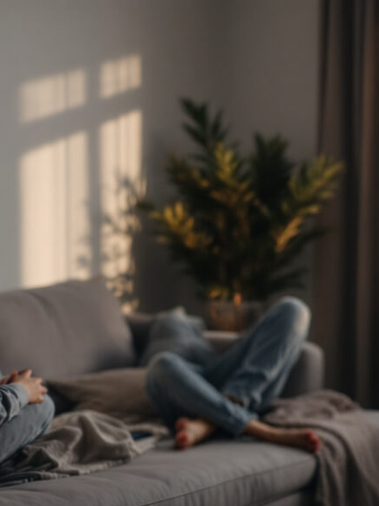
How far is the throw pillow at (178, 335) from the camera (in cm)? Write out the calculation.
Edge pixels: (143, 352), (214, 352)
Real size ≈ 25.5 cm
Size in the image = 214 - 143 = 71 px
Focal length ≈ 860 px
Distance = focal length * real size / size in the image = 860 * 25.5 / 71 = 308.9 cm
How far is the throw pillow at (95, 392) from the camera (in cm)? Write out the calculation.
Edge pixels: (45, 380), (157, 419)
Real size ≈ 37.7 cm
Size in the image = sqrt((157 - 45)^2 + (419 - 380)^2) = 119 px
Distance = focal length * real size / size in the image = 860 * 37.7 / 119 = 272.5 cm
